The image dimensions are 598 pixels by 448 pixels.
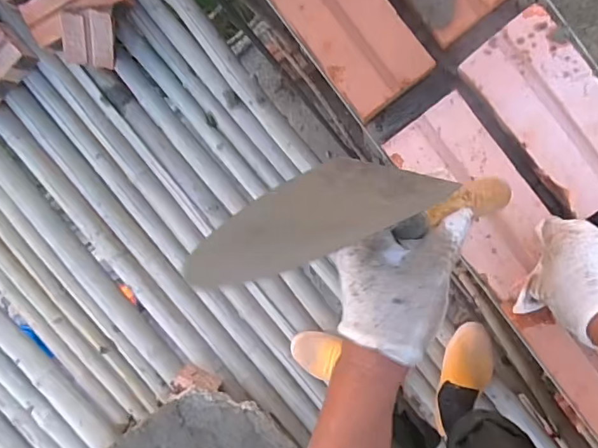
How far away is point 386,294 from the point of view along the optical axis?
313 mm

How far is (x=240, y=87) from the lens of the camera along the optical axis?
39.11 inches

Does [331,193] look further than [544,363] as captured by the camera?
No

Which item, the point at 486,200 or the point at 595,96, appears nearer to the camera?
the point at 486,200

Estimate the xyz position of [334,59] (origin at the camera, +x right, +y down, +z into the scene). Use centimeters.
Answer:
(3.6, -16.5, 48.5)

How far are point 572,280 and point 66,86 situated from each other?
103.3 cm

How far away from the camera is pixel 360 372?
31.7cm

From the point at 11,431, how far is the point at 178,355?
1.464ft

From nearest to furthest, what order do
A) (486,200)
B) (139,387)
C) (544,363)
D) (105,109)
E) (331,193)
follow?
(331,193) → (486,200) → (544,363) → (105,109) → (139,387)

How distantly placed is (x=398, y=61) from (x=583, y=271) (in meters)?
0.259

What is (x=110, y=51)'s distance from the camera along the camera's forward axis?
969 millimetres

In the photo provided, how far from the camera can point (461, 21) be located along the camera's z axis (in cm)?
46.7

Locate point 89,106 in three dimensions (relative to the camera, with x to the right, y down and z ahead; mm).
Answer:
(-441, -249, 1053)

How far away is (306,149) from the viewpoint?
1.001 metres

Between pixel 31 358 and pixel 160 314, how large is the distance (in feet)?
1.080

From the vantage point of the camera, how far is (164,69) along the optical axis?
3.400 feet

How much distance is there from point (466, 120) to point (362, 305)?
247 millimetres

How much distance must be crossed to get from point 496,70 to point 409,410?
25.78 inches

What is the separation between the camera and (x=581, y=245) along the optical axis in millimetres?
405

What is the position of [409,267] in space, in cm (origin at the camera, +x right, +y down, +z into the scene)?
(7.4, 2.9, 31.7)

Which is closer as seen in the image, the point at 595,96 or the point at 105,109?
the point at 595,96

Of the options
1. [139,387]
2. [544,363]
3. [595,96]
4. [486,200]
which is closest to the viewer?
[486,200]

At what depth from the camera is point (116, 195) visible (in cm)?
109.3
